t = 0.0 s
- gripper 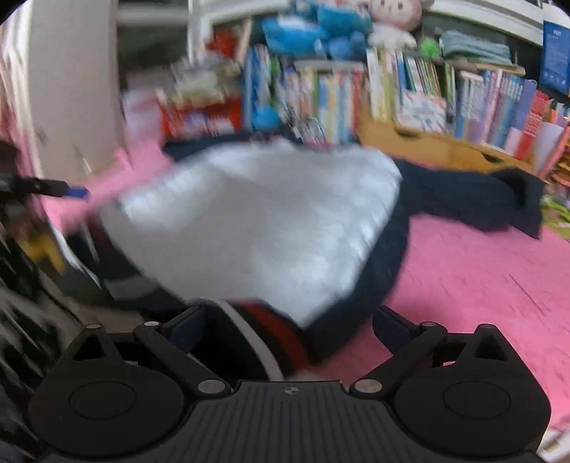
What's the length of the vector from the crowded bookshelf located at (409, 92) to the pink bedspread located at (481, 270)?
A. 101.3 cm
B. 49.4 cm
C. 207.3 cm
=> B.
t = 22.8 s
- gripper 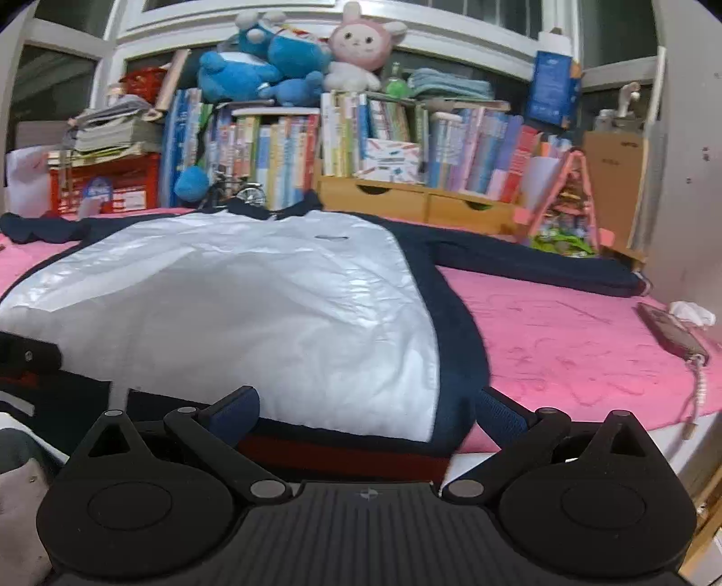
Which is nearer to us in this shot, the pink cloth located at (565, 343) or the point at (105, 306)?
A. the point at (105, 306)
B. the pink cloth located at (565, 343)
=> A.
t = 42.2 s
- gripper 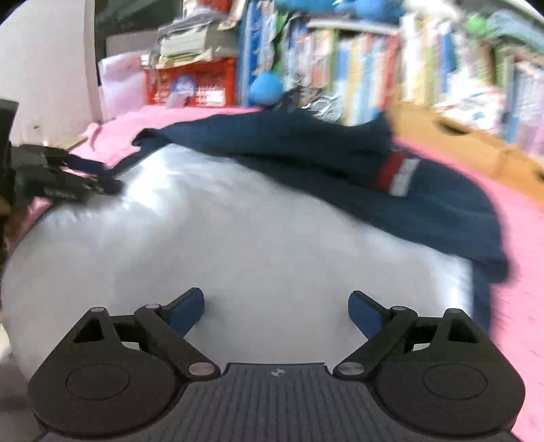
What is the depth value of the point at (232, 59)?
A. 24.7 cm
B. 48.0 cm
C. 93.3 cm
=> B.
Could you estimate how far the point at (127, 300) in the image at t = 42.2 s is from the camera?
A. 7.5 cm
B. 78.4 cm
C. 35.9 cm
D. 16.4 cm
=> D.
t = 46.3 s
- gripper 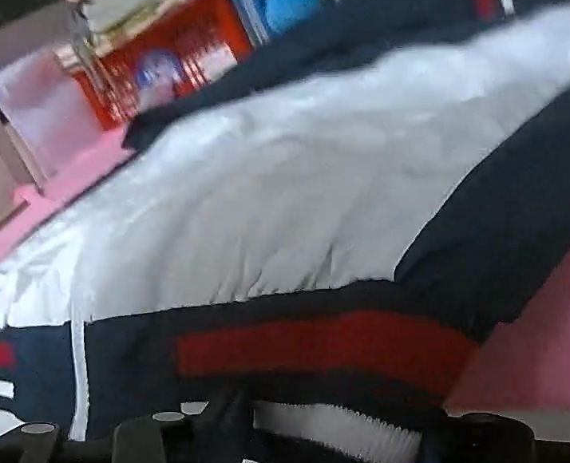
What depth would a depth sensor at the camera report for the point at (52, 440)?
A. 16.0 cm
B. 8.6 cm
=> B.
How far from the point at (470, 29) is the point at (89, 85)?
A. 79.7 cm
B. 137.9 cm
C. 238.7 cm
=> A.
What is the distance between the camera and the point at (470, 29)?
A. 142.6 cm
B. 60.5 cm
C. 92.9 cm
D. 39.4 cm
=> D.
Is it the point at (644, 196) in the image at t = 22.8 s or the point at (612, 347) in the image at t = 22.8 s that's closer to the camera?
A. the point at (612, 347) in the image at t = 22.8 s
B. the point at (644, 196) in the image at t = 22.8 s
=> A.
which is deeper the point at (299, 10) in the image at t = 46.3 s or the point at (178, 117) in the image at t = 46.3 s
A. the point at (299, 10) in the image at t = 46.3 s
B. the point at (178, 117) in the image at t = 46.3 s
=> A.
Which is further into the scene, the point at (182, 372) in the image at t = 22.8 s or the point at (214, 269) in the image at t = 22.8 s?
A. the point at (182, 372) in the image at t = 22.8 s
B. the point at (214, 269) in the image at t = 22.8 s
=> B.
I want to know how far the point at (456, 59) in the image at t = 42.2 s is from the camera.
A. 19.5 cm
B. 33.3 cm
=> B.
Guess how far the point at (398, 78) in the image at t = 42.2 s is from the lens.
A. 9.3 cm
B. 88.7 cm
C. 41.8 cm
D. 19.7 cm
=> C.
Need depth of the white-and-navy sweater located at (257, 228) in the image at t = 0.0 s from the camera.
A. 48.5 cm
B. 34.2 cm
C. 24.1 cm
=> B.
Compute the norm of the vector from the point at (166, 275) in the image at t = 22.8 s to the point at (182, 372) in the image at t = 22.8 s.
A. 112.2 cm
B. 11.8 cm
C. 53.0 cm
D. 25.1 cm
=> B.
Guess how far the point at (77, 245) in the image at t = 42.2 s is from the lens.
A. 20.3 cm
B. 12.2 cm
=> A.
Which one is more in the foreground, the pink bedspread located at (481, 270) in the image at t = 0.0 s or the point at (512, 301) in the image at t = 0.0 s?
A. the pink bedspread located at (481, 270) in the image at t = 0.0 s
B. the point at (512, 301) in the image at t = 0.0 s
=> B.
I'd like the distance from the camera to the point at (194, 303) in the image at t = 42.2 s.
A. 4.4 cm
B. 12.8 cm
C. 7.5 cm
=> B.
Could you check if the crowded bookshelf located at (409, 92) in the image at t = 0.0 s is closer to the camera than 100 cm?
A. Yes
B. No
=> A.
